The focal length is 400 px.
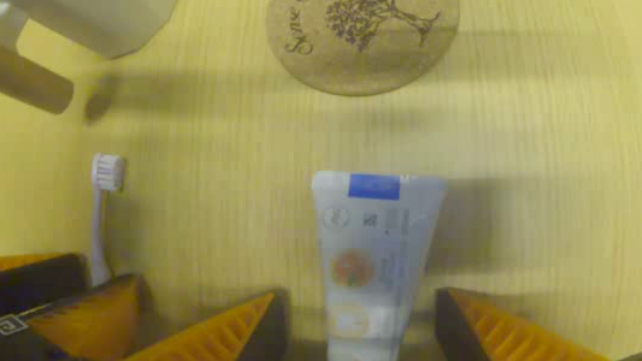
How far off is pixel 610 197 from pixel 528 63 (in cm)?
7.7

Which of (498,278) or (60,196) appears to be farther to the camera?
(60,196)

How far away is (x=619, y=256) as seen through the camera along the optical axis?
129 mm

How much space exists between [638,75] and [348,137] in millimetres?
143

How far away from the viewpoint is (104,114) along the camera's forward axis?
0.194 m

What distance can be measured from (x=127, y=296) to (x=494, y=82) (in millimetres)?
196

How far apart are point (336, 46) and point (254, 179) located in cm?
7.7

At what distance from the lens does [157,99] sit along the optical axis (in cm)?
18.6

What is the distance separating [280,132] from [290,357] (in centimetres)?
11.5

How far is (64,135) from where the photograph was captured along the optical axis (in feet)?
0.663

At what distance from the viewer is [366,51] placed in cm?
16.1

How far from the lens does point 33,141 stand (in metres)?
0.211

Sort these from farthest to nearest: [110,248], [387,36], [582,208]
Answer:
[110,248] → [387,36] → [582,208]

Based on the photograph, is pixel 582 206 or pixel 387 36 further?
pixel 387 36

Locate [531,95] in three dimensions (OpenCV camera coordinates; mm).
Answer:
(89, -39, 143)

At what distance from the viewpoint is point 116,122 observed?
0.627ft

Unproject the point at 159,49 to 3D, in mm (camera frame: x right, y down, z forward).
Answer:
(-91, -78, 189)

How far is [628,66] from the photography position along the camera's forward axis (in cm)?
13.1

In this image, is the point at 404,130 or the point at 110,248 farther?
the point at 110,248

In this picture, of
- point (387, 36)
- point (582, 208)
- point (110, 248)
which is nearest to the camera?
point (582, 208)

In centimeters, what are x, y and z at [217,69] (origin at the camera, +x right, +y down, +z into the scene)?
(-5.2, -6.0, 17.9)

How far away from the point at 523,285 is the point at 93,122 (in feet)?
0.780

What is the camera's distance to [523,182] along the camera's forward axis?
0.142 meters
